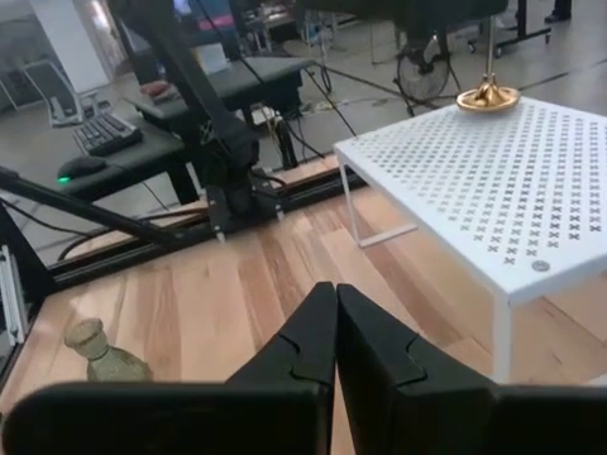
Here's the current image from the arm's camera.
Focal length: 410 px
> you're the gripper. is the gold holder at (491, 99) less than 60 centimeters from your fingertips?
yes
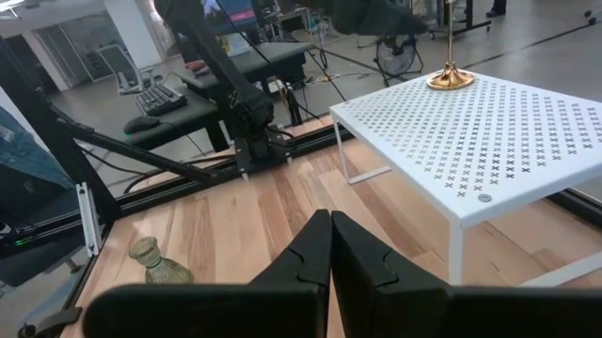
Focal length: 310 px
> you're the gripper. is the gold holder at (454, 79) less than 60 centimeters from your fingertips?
yes
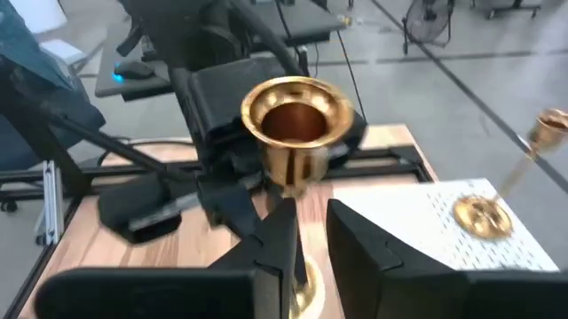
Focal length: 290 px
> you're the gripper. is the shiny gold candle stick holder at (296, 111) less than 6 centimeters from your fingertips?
yes
